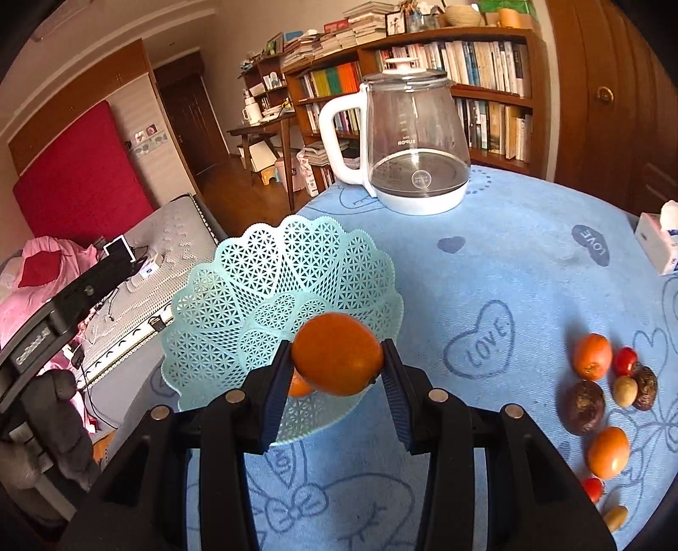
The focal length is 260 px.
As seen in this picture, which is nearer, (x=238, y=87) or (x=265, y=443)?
(x=265, y=443)

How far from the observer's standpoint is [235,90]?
286.1 centimetres

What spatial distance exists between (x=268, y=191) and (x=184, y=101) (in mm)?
3617

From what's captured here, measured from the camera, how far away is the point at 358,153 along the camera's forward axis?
1.619 m

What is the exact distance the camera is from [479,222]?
29.0 cm

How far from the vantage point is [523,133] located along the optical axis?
648mm

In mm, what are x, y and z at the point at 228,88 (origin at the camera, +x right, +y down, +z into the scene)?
(-1691, -2965, 2988)

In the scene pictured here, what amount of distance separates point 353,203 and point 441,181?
137mm

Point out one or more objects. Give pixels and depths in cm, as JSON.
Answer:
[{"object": "pale green lattice basket", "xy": [237, 297], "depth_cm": 26.6}]

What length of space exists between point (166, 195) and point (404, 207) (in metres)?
3.661

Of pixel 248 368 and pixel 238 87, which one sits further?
pixel 238 87

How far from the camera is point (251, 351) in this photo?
23.6cm

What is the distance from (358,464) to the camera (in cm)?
15.1

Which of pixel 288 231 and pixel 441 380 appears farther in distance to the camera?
pixel 288 231

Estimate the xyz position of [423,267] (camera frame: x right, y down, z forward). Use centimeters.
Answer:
(8.9, -1.2, 26.1)

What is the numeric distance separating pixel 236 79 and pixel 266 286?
3.921m

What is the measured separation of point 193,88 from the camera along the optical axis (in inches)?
140.39

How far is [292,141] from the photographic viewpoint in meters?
2.086
